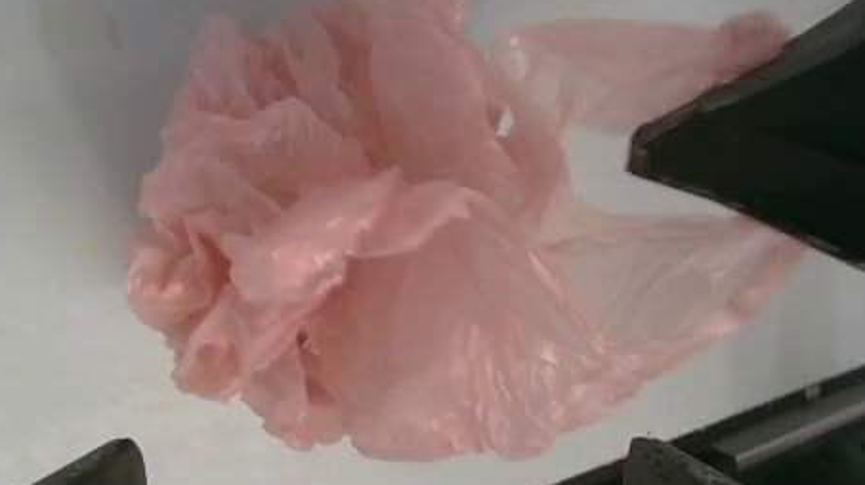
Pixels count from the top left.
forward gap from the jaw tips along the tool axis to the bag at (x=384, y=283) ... 69 mm.
